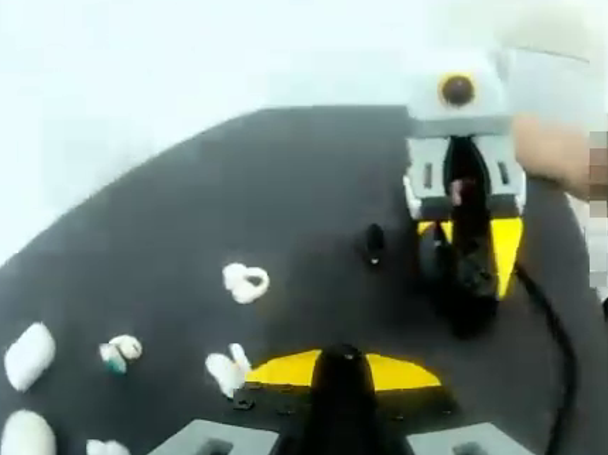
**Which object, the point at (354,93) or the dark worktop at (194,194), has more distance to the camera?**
the point at (354,93)

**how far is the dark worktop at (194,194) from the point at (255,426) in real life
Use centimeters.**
32 centimeters

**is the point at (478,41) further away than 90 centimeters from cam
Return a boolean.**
false

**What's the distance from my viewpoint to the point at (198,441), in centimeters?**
5 centimeters

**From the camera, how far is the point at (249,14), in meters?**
0.64 meters

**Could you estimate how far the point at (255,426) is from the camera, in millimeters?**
61 millimeters

